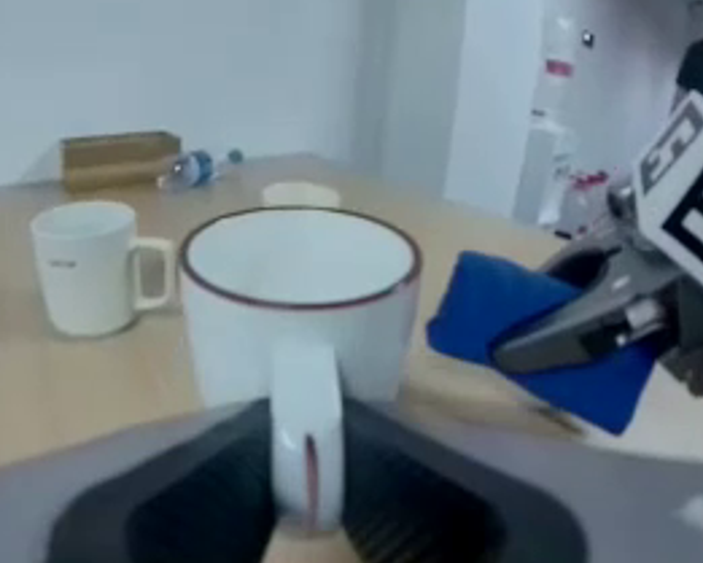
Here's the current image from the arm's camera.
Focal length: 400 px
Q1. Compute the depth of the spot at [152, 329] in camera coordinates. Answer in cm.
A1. 34

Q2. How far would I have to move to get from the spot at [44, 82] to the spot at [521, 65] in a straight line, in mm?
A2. 1336

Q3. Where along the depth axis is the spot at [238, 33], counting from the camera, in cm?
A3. 78

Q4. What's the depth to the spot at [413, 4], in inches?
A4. 39

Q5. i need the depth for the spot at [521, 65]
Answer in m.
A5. 1.18

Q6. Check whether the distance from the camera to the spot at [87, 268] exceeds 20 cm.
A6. yes

